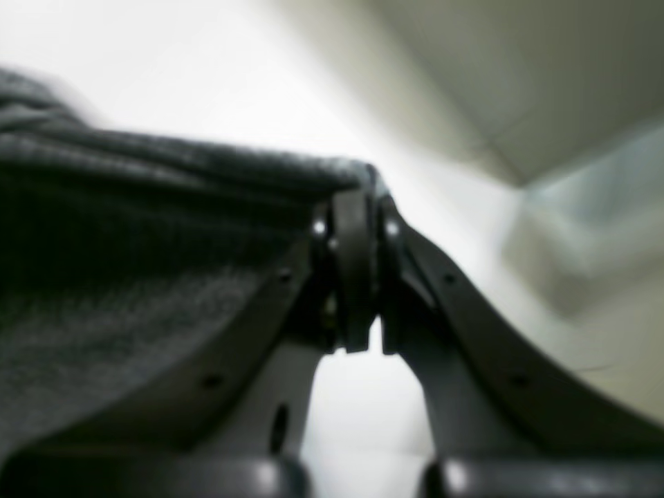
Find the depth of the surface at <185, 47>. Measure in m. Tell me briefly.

0.371 m.

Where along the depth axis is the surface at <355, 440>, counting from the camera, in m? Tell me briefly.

Roughly 0.325 m.

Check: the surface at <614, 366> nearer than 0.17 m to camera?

no

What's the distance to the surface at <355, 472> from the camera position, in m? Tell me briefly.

Somewhere near 0.316 m.

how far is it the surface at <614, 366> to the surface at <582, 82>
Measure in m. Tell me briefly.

Roughly 0.302 m in a straight line.

